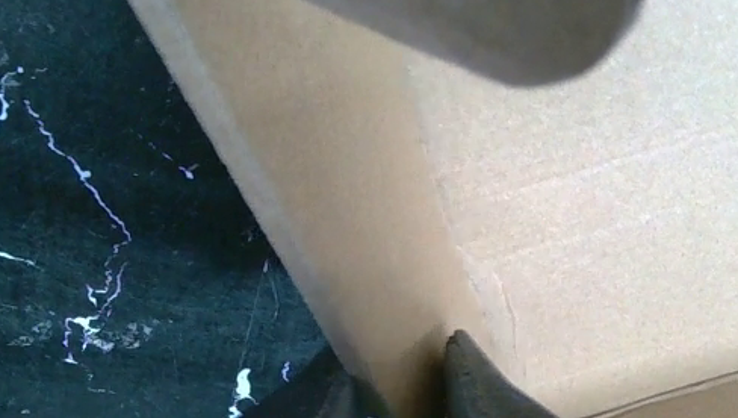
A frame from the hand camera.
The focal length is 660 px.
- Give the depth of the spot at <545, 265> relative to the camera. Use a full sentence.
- Looking through the camera, the spot at <545, 265> is about 17.3 centimeters away.
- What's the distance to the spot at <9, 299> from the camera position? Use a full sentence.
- The estimated depth of the spot at <9, 299> from the camera is 16.0 centimeters.
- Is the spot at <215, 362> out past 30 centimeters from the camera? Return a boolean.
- False
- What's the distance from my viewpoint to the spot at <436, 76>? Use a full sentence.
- Along the camera's viewing axis, the spot at <436, 76> is 14.3 centimeters out.
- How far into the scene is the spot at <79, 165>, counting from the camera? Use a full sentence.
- Along the camera's viewing axis, the spot at <79, 165> is 14.6 centimeters out.
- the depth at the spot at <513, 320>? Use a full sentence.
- From the lens, the spot at <513, 320> is about 18.2 centimeters away.
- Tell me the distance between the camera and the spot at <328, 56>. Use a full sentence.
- The range from the camera to the spot at <328, 56> is 11.6 centimeters.
